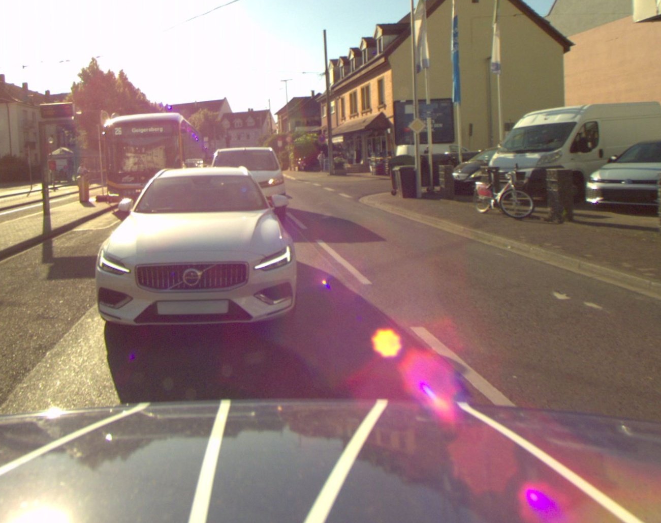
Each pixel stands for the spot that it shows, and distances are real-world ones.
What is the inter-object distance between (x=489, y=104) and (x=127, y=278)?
31.7 meters

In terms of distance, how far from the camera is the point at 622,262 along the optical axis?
7.58 metres

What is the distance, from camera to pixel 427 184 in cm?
1819

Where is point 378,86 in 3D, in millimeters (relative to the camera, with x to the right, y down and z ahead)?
(3188, -12046, 31898)

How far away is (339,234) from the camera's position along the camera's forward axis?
33.6 ft

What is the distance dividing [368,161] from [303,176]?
18.7ft

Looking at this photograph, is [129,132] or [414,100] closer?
[129,132]

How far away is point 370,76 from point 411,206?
72.3 ft

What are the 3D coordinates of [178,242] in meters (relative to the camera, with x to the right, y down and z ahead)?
(-1.39, -0.15, 4.03)

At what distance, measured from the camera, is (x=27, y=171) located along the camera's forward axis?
45420 mm

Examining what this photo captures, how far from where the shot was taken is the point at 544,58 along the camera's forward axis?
31441 mm

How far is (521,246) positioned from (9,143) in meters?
62.2

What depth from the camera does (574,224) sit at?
34.8 feet

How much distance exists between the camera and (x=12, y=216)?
1393 cm

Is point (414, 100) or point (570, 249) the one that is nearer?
point (570, 249)

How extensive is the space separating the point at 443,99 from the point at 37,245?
2728 centimetres

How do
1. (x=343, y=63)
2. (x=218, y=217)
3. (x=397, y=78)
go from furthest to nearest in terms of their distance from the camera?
(x=343, y=63) > (x=397, y=78) > (x=218, y=217)

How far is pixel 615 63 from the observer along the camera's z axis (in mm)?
37056

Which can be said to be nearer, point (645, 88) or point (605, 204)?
point (605, 204)

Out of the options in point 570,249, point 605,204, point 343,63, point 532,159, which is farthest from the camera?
point 343,63

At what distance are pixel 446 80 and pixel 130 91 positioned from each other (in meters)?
48.0

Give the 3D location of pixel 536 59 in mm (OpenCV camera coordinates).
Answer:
(12777, -12997, 31362)

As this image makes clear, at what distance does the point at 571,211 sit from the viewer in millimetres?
10184
